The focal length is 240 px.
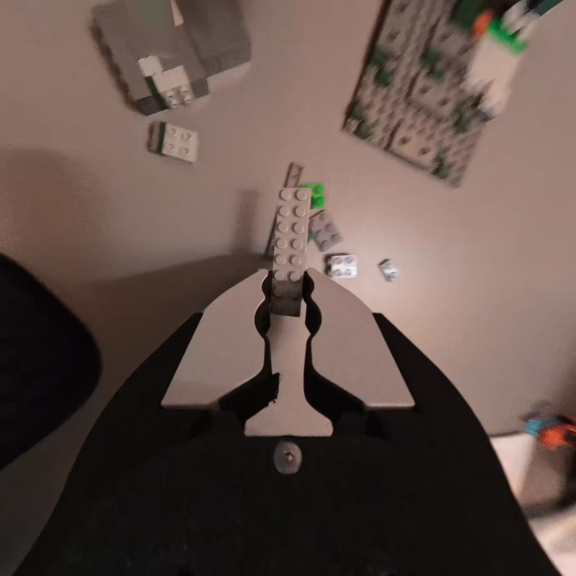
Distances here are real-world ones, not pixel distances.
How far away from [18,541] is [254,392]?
0.26m

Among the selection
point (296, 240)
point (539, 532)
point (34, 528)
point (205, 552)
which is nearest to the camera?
point (205, 552)

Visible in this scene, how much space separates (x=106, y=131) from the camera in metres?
0.14

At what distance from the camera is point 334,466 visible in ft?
0.16

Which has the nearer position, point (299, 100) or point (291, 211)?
point (291, 211)

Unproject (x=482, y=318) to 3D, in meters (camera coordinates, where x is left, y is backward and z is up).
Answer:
(-0.165, -0.205, -0.026)

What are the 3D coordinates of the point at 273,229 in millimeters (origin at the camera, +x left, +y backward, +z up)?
(10, -163, 40)

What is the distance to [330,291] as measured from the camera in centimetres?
10.7

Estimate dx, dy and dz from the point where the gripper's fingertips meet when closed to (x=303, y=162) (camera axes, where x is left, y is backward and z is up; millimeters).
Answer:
(-10, -14, 74)

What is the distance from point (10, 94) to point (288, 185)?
0.15 m

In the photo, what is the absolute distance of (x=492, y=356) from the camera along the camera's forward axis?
0.21 meters

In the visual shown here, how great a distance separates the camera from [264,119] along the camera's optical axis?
150 millimetres

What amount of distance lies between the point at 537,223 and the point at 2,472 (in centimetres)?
43.4

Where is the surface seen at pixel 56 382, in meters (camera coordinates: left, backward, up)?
(0.136, -0.142, -0.055)

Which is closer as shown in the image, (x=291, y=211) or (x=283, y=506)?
(x=283, y=506)

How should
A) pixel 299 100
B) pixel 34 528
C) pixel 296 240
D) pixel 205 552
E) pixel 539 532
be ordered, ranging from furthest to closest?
pixel 539 532
pixel 34 528
pixel 299 100
pixel 296 240
pixel 205 552

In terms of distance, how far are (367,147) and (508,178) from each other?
0.386 ft

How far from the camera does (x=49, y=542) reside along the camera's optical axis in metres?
0.04

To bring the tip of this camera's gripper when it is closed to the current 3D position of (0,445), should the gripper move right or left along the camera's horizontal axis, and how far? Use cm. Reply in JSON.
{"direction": "left", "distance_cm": 16.8}

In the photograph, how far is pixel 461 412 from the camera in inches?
2.43

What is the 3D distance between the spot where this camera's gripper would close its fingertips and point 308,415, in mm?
123

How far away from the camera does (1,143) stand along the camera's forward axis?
130 mm

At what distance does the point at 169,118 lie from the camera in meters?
0.14

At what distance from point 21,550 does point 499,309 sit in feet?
1.36

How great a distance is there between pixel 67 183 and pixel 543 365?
39.8cm

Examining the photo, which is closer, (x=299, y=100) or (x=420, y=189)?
(x=299, y=100)

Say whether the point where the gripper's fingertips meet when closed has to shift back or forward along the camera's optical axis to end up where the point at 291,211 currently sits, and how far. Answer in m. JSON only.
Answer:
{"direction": "back", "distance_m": 0.019}
